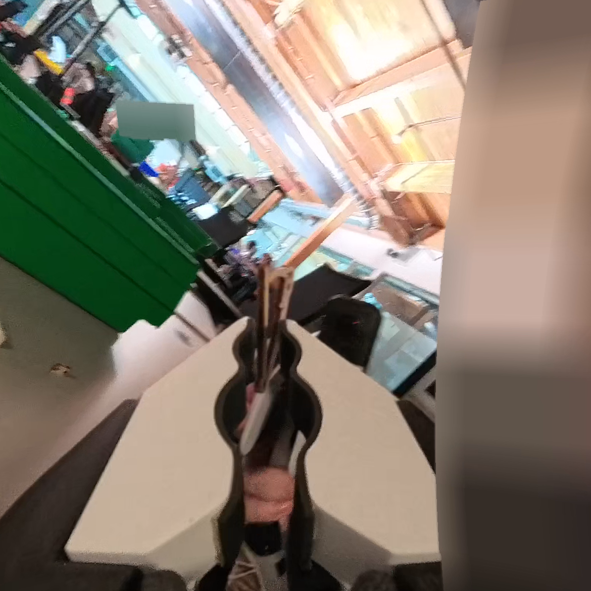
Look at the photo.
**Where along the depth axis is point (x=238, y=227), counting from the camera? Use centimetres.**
I'd say 238.0 cm.

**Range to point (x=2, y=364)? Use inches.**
About 8.4 in.

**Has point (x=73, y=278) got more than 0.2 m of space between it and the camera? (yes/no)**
Yes.

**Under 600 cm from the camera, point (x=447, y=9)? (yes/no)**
Yes.

